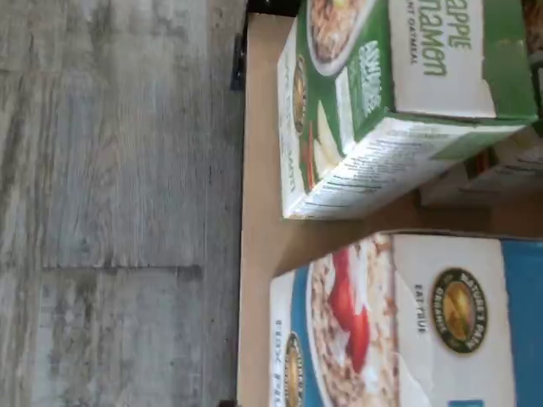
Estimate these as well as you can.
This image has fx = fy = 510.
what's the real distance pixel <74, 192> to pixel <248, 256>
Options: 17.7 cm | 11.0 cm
17.7 cm
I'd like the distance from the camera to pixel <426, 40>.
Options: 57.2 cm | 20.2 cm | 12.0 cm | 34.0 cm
20.2 cm
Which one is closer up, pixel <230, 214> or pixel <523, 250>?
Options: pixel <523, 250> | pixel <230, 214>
pixel <523, 250>
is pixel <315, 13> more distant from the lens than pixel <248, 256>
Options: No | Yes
No
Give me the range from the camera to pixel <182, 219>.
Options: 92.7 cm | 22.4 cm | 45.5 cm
45.5 cm
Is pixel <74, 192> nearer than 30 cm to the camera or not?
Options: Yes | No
No
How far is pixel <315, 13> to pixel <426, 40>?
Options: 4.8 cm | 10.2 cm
10.2 cm
